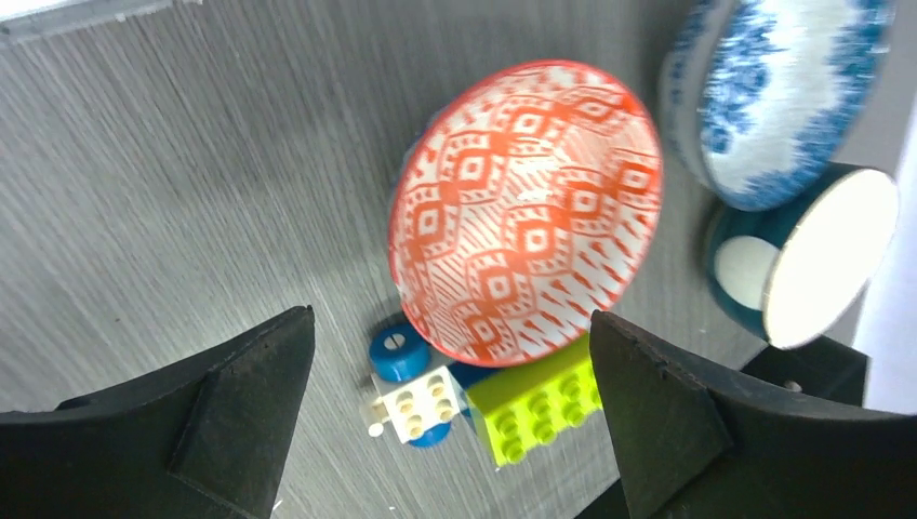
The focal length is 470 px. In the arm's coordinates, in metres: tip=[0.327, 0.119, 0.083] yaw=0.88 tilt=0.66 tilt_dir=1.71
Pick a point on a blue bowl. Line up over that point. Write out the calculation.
Blue bowl: at (794, 254)
Spot straight below the gripper: (415, 284)
Gap right in the image ≈ 0.207 m
Gap up in the image ≈ -0.018 m, after correcting for the viewing angle (in raw pixels, the point is above the landing spot)
Image right, in the arm's axes = (cos(yaw), sin(yaw)) = (cos(0.88), sin(0.88)) = (0.637, 0.771)
Image up, in the arm's axes = (-sin(yaw), cos(yaw)) = (-0.771, 0.637)
Move = gap right · image right + gap up · image up = 0.207 · (0.637, 0.771) + (-0.018) · (-0.771, 0.637) = (0.146, 0.148) m
Goal = tip + move = (0.327, 0.119) + (0.146, 0.148) = (0.473, 0.267) m
Distance to move = √(0.146² + 0.148²) = 0.208 m
Lined up before moving (within 0.02 m)? 0.208 ≥ 0.02, so no
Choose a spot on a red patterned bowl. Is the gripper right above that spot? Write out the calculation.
Red patterned bowl: at (530, 189)
Spot straight below the gripper: (415, 284)
Gap right in the image ≈ 0.067 m
Gap up in the image ≈ 0.022 m
Image right, in the arm's axes = (cos(yaw), sin(yaw)) = (cos(0.88), sin(0.88)) = (0.637, 0.771)
Image up, in the arm's axes = (-sin(yaw), cos(yaw)) = (-0.771, 0.637)
Move = gap right · image right + gap up · image up = 0.067 · (0.637, 0.771) + 0.022 · (-0.771, 0.637) = (0.026, 0.066) m
Goal = tip + move = (0.327, 0.119) + (0.026, 0.066) = (0.353, 0.185) m
Distance to move = √(0.026² + 0.066²) = 0.071 m
Lined up (within 0.02 m)? 0.071 ≥ 0.02, so no
